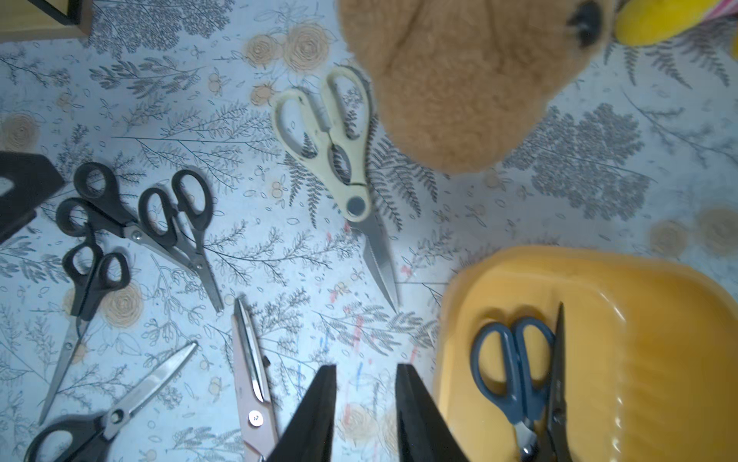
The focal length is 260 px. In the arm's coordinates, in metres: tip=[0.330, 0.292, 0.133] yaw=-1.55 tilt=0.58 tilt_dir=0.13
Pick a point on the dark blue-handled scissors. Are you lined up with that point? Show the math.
Dark blue-handled scissors: at (512, 359)
Spot straight below the gripper: (376, 314)
Gap right in the image: about 0.100 m
Gap up in the image: about -0.025 m
Image right, in the arm's axes = (cos(yaw), sin(yaw)) = (cos(-1.55), sin(-1.55)) = (0.021, -1.000)
Image up, in the arm's axes = (-sin(yaw), cos(yaw)) = (1.000, 0.021)
Move = gap right * image right + gap up * image up = 0.100 * (0.021, -1.000) + (-0.025) * (1.000, 0.021) = (-0.023, -0.101) m
Goal = tip + move = (0.330, 0.292) + (-0.023, -0.101) = (0.307, 0.191) m
Distance to move = sqrt((-0.023)^2 + (-0.101)^2) = 0.104 m
Lined up (within 0.02 m)? 0.104 >= 0.02, so no
